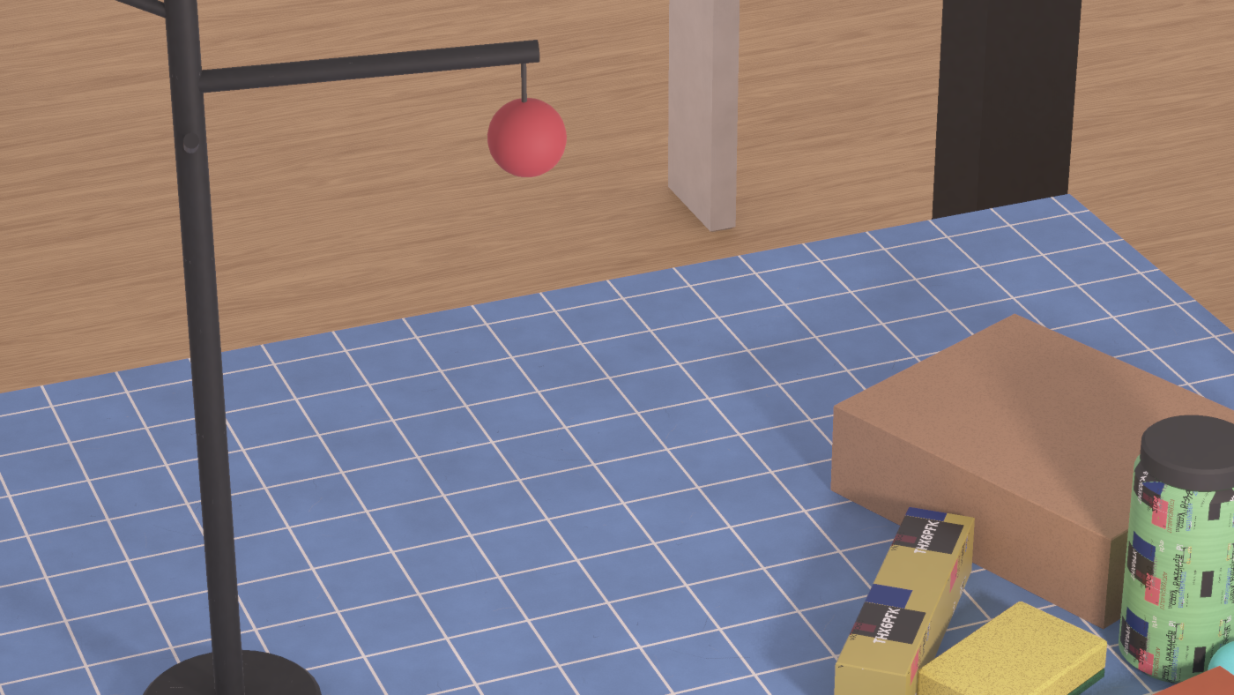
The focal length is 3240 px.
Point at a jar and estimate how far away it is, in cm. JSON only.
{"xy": [1180, 549], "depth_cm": 187.8}
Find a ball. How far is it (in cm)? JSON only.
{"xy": [526, 138], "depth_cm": 172.7}
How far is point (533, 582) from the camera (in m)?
2.027
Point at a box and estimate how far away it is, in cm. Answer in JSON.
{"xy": [908, 605], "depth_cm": 193.0}
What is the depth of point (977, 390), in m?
2.107
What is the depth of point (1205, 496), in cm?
186.2
